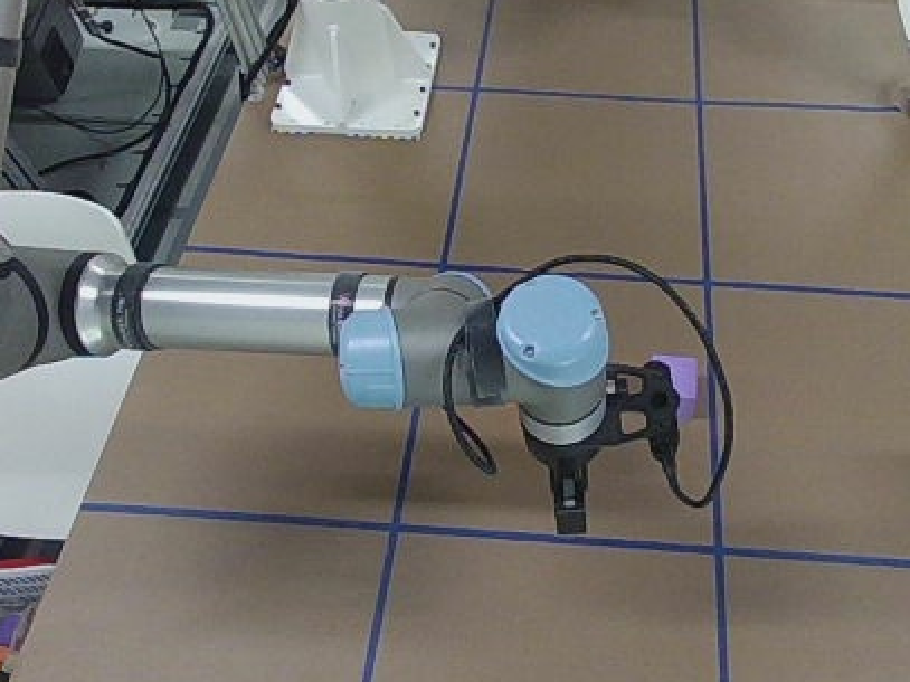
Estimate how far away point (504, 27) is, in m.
1.578
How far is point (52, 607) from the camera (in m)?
0.962
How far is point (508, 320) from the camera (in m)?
0.568
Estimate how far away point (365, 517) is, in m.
1.027
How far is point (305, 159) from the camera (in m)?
1.374
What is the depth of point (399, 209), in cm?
131.2
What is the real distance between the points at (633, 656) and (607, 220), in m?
0.643
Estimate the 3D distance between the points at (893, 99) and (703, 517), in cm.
86.1
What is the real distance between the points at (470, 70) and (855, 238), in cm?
73.4
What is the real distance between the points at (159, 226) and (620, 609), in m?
1.899
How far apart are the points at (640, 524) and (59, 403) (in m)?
1.184
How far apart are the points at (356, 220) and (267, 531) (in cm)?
50.1
